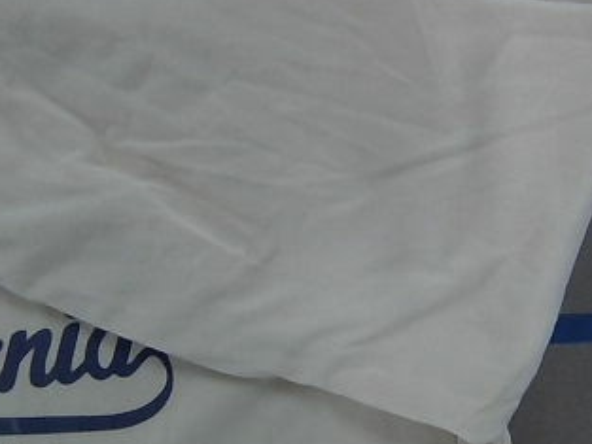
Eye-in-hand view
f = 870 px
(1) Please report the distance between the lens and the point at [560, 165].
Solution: 28.5 centimeters
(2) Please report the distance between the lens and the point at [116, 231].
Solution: 30.1 centimeters
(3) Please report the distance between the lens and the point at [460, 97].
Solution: 29.1 centimeters
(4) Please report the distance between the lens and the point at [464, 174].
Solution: 28.9 centimeters
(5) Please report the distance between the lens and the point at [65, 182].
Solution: 30.6 centimeters
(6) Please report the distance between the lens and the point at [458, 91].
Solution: 29.1 centimeters
